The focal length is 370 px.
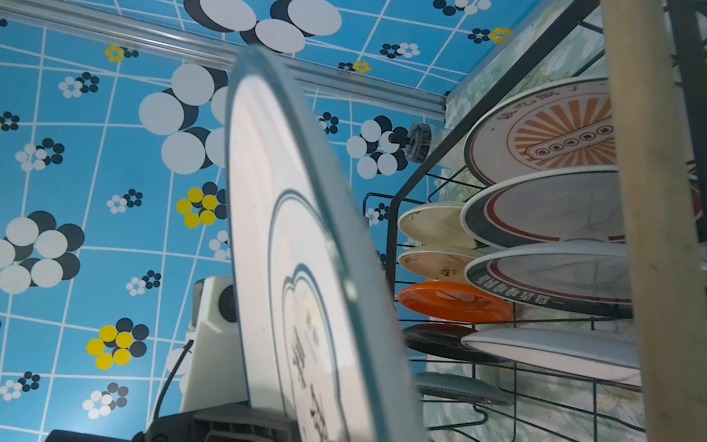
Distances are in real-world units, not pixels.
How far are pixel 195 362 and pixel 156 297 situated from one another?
578mm

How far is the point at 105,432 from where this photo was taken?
68.3 cm

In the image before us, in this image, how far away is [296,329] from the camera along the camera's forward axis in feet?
0.373

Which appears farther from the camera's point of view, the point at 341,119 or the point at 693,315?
the point at 341,119

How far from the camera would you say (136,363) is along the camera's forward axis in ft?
2.302

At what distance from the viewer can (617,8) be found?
0.452ft

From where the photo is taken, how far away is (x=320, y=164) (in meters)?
0.079

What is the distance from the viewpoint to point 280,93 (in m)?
0.088

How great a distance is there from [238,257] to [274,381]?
0.169ft

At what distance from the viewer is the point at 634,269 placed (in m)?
0.116

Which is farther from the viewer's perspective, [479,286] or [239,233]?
[479,286]

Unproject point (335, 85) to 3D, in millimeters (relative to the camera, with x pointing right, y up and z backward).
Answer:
(-32, 263, -807)

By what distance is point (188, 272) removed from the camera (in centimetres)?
73.6

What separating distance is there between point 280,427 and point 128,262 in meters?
0.689

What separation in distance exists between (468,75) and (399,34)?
15.7cm

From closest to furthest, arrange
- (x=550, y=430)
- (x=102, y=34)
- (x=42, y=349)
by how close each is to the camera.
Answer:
(x=550, y=430) → (x=42, y=349) → (x=102, y=34)

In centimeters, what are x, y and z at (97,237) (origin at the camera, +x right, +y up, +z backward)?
(-46.6, -3.2, -71.3)

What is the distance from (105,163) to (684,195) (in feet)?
2.747

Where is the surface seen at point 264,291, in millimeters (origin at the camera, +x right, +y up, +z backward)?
(-32, -25, -140)

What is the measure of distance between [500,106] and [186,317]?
0.674 metres

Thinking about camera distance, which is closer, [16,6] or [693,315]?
[693,315]

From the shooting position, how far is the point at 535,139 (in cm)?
30.5

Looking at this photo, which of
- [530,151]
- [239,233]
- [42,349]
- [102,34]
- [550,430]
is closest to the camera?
[239,233]
